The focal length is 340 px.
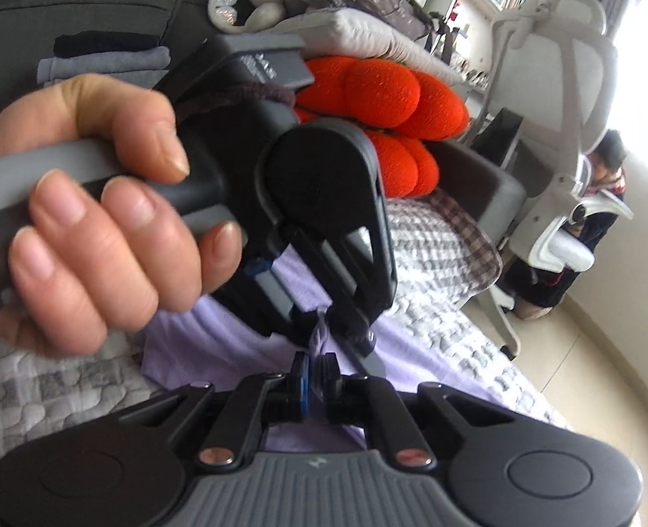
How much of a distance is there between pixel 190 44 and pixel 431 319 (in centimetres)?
72.9

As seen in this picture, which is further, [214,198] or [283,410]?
[214,198]

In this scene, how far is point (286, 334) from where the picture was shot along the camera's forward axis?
0.172 meters

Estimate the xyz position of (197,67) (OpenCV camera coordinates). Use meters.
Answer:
(-0.045, -0.071, 0.100)

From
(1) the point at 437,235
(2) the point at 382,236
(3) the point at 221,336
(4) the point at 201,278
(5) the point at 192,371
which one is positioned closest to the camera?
(4) the point at 201,278

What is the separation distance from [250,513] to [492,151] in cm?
93.5

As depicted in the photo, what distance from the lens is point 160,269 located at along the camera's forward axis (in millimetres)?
88

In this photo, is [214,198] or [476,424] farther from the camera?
[214,198]

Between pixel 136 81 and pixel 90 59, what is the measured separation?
88 mm

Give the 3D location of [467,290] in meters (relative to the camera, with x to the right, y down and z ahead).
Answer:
(0.260, 0.046, 0.571)

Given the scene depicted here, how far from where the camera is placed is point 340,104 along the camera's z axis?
1.712 ft

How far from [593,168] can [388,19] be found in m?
0.618

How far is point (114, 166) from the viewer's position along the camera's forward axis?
0.275 feet

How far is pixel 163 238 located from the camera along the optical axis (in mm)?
85

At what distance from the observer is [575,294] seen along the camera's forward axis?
1597 millimetres

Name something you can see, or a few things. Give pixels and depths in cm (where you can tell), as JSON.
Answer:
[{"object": "white office chair", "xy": [552, 92], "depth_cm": 60.7}, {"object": "seated person", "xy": [606, 169]}, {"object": "red-orange cushion", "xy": [381, 101], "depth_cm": 47.9}]

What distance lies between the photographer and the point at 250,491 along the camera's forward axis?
0.045 meters

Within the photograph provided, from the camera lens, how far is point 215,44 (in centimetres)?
9.5
